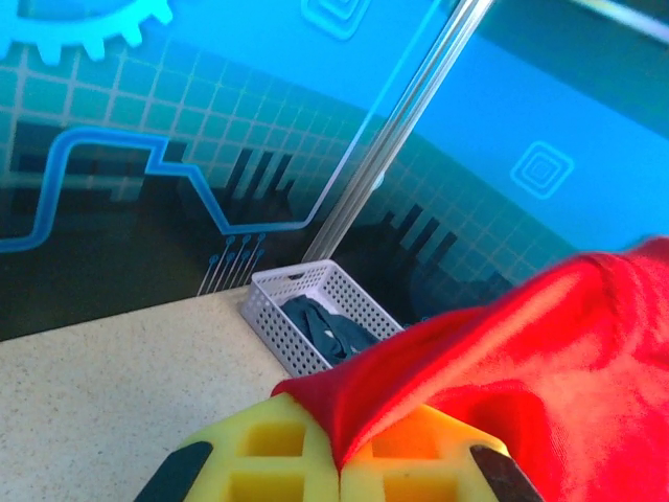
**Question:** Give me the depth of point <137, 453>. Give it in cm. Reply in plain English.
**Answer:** From the lens, point <137, 453> is about 46.6 cm away.

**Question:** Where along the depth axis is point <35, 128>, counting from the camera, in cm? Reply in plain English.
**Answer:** Relative to the camera, point <35, 128> sits at a depth of 36.5 cm.

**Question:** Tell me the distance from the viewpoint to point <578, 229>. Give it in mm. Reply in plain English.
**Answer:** The estimated depth of point <578, 229> from the camera is 635 mm.

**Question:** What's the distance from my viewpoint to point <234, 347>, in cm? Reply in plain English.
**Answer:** Point <234, 347> is at a depth of 67.0 cm.

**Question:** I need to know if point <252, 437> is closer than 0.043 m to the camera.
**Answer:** no

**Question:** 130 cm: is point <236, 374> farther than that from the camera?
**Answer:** no

